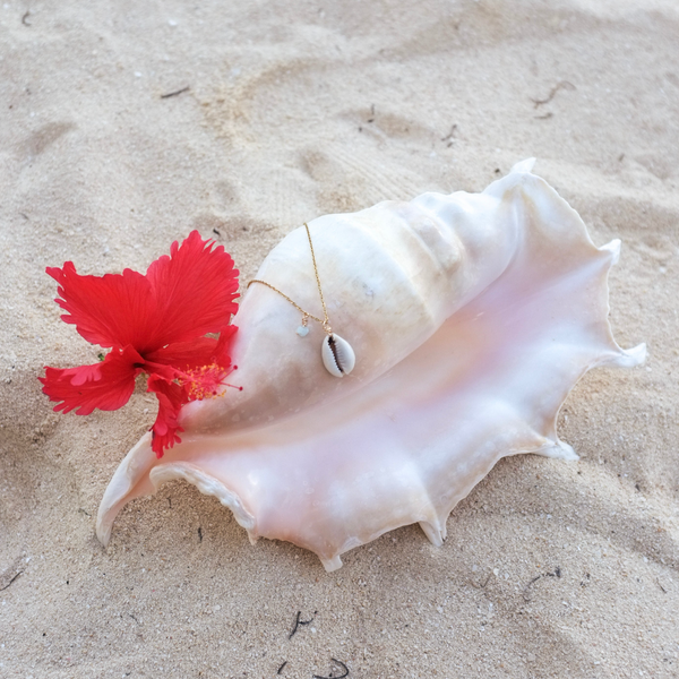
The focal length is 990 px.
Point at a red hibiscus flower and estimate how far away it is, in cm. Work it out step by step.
Position in the image: (149, 333)
Endpoints: (57, 410), (231, 267)
Span in pixels = sqrt((231 - 57)^2 + (410 - 267)^2) = 225 px
Physical span ≈ 9.6 cm
Distance = focal length * physical span / span in pixels = 990 * 9.6 / 225 = 42.2 cm
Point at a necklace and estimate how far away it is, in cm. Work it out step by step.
Position in the image: (332, 341)
Endpoints: (304, 222), (344, 375)
Span in pixels = sqrt((344 - 304)^2 + (375 - 222)^2) = 158 px
Physical span ≈ 7.0 cm
Distance = focal length * physical span / span in pixels = 990 * 7.0 / 158 = 43.9 cm
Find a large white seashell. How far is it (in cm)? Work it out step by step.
Position in the image: (414, 378)
Endpoints: (102, 541), (618, 242)
Span in pixels = sqrt((618 - 102)^2 + (541 - 242)^2) = 596 px
Physical span ≈ 28.3 cm
Distance = focal length * physical span / span in pixels = 990 * 28.3 / 596 = 47.0 cm
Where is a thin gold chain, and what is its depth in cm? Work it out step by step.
Position in the image: (295, 304)
Endpoints: (304, 222), (328, 334)
Span in pixels = sqrt((328 - 304)^2 + (334 - 222)^2) = 115 px
Physical span ≈ 5.1 cm
Distance = focal length * physical span / span in pixels = 990 * 5.1 / 115 = 43.9 cm
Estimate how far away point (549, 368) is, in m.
0.497
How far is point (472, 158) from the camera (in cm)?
60.3
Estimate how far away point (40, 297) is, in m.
0.517
